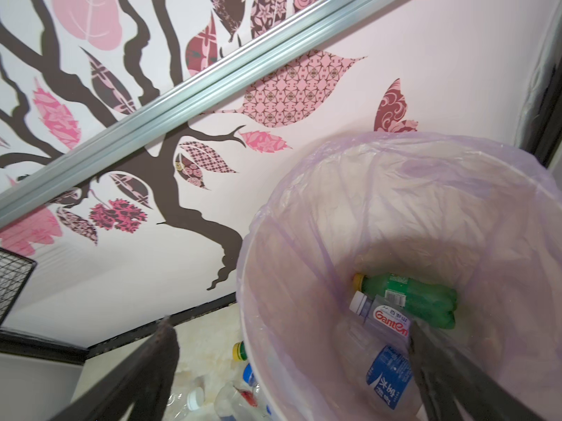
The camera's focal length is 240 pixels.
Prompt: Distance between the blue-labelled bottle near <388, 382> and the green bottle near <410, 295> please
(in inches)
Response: roughly 4.7 inches

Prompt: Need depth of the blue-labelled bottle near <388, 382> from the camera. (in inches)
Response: roughly 13.0 inches

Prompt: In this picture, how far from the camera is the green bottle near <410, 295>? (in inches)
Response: roughly 14.7 inches

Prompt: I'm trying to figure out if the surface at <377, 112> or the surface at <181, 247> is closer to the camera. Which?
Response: the surface at <377, 112>

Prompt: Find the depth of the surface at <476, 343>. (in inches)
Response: roughly 12.9 inches

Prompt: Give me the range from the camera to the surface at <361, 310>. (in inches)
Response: roughly 14.6 inches

